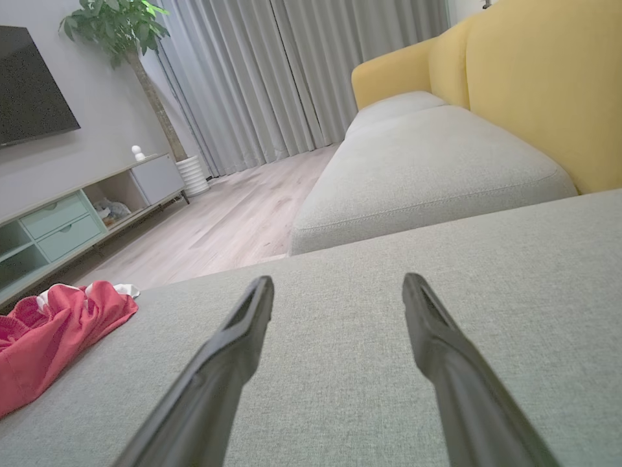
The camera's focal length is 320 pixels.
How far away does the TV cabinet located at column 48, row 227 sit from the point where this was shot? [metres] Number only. 1.97
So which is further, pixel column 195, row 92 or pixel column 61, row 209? pixel column 195, row 92
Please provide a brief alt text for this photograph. Gripper above grey upholstery in a living room
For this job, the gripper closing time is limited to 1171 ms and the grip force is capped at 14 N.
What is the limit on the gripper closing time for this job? 1171 ms
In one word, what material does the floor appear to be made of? Wood
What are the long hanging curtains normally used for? They are normally used to block light and provide privacy at a window.
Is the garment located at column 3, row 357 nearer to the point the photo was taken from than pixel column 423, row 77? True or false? True.
